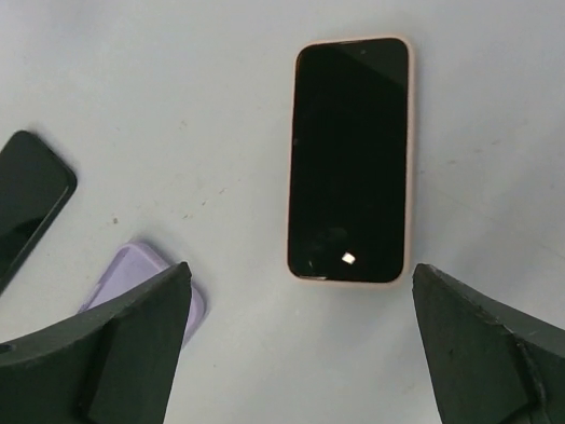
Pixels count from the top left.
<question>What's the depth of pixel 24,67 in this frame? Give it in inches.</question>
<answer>13.9 in.</answer>
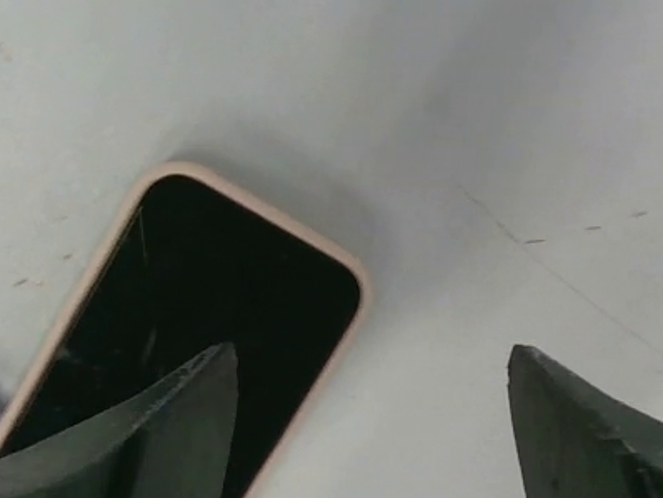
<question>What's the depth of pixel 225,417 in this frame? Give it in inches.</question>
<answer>5.5 in.</answer>
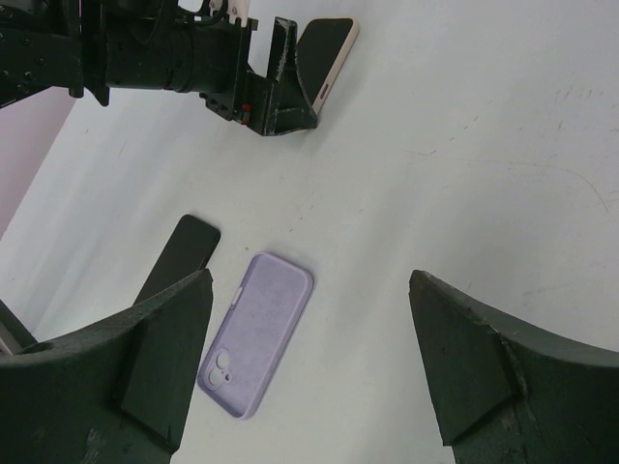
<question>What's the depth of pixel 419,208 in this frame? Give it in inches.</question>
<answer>13.1 in.</answer>
